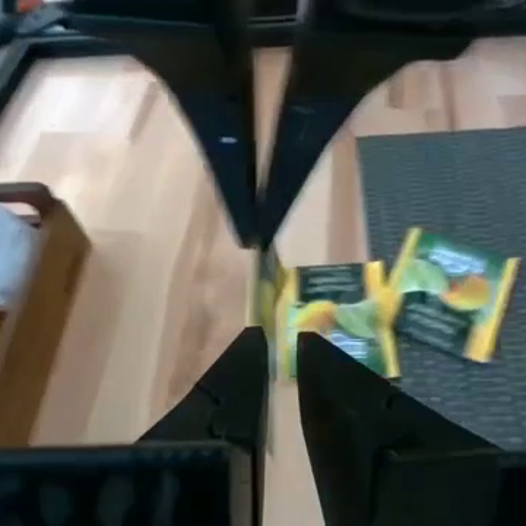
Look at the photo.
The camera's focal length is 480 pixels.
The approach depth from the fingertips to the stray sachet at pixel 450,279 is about 7 inches.
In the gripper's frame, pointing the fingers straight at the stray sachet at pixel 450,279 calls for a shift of 5 inches to the right and 2 inches down.
